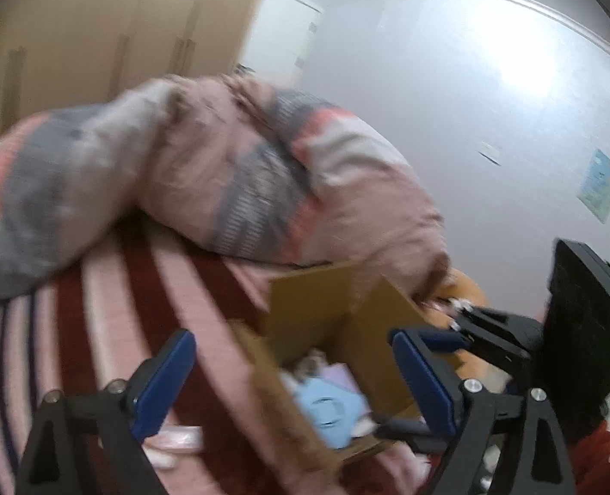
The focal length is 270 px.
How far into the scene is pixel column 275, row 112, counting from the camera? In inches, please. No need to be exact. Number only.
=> 20
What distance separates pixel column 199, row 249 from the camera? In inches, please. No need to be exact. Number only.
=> 21
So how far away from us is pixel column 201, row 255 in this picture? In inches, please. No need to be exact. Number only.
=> 20
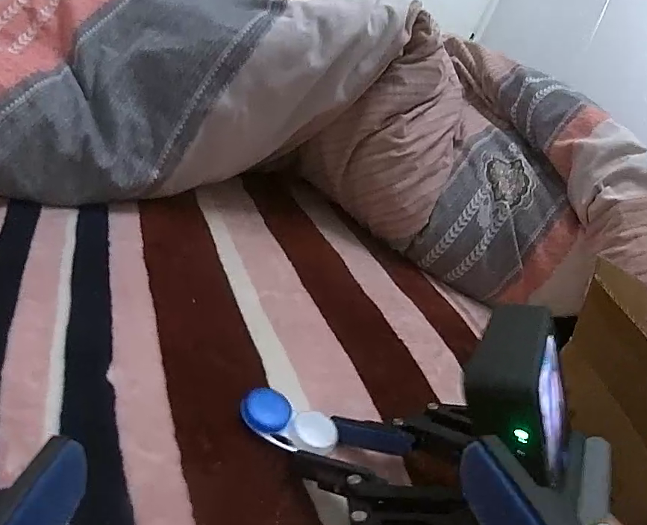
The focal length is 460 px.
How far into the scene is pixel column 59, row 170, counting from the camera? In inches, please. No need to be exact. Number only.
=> 15
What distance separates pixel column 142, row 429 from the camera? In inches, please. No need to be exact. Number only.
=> 9
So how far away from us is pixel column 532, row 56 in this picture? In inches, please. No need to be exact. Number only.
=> 95
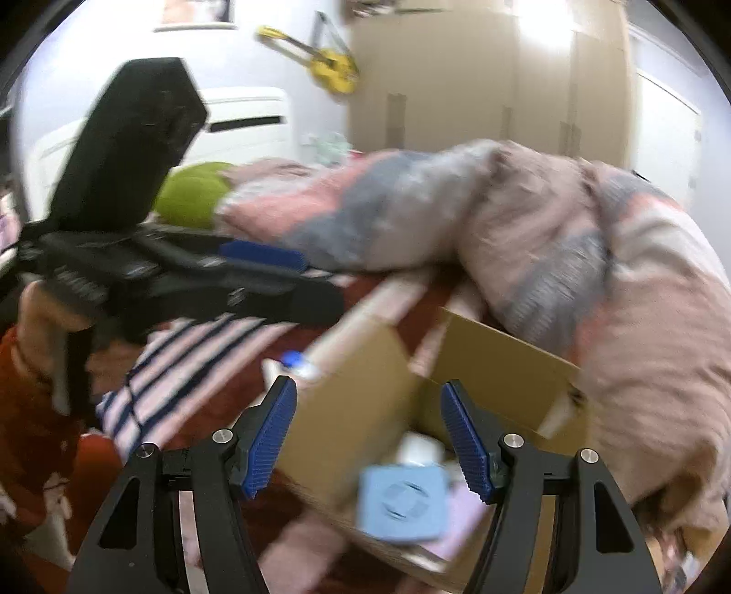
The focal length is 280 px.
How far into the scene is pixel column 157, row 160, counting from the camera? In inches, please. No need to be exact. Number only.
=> 4
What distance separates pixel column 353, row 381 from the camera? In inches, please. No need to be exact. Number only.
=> 8
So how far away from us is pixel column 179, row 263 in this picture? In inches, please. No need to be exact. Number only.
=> 3
